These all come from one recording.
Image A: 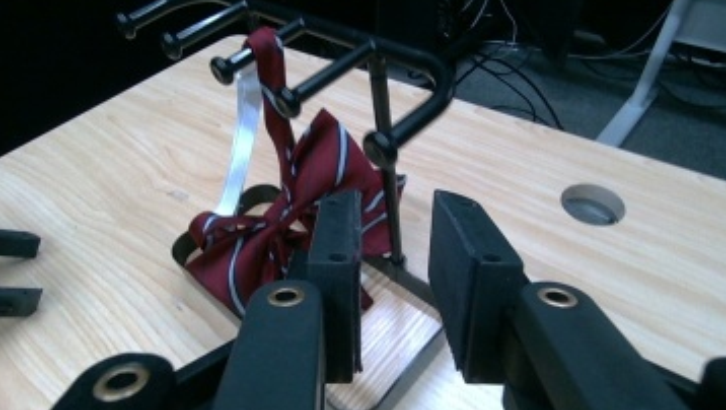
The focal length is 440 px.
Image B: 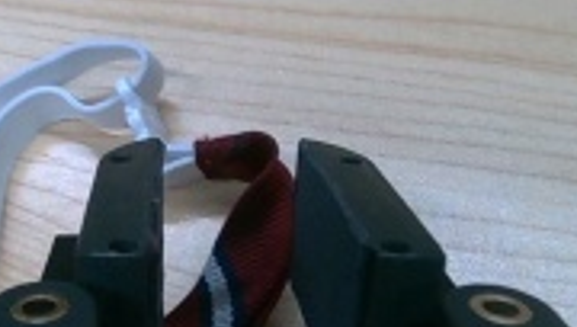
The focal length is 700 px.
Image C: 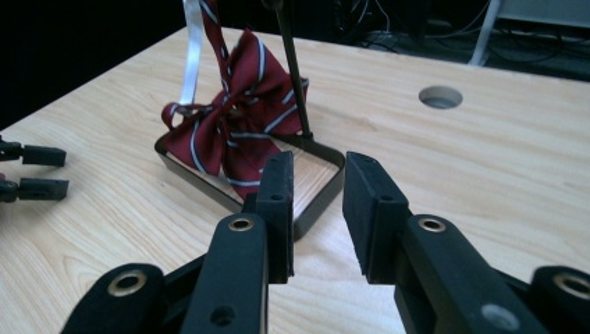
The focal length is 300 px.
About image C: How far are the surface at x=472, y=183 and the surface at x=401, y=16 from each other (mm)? Looks like 1588 mm.
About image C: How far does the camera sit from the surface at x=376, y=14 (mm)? The depth is 1776 mm.
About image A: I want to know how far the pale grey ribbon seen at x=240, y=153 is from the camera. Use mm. That's 257 mm.
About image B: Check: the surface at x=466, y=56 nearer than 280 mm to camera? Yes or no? yes
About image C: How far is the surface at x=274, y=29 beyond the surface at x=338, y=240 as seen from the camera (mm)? Approximately 1291 mm.
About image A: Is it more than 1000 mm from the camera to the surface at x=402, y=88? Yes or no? no
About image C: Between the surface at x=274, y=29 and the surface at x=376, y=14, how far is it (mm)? The distance is about 657 mm.
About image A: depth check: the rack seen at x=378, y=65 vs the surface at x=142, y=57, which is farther Looks like the surface at x=142, y=57.
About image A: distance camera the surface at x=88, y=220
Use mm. It's roughly 404 mm from the lens.
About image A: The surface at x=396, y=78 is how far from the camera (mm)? 1757 mm.
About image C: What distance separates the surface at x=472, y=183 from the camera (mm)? I'd estimate 275 mm.
